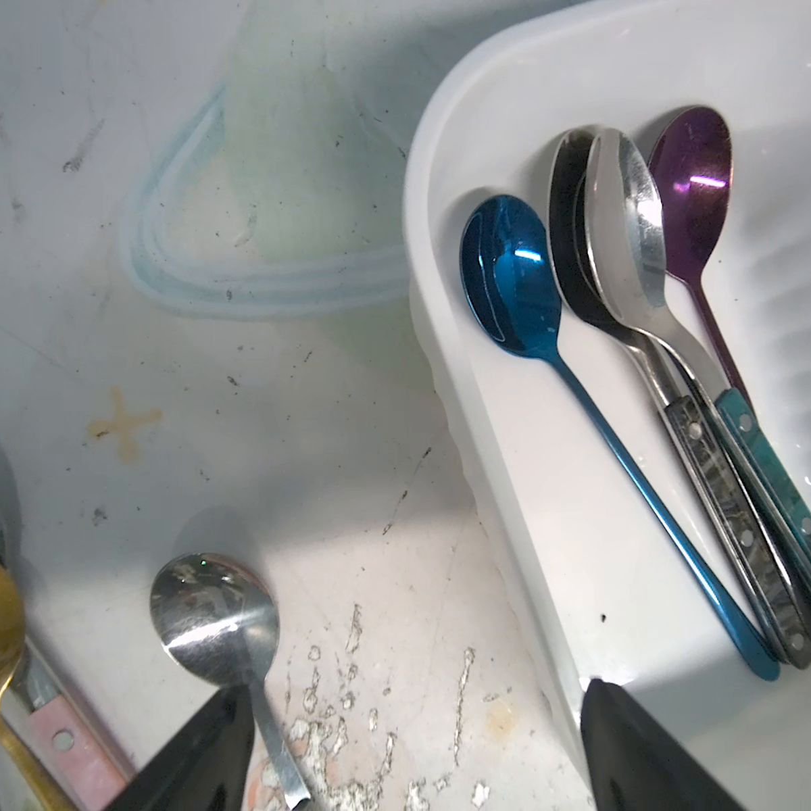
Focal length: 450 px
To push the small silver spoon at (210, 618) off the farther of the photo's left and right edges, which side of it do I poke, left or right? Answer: left
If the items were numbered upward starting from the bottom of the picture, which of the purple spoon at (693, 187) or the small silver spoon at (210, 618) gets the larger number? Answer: the purple spoon
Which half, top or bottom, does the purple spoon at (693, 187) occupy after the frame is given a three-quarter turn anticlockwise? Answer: bottom
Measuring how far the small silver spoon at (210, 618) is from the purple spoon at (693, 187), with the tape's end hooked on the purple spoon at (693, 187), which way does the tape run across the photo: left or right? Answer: left
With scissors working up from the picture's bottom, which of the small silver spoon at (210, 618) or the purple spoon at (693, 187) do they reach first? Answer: the small silver spoon
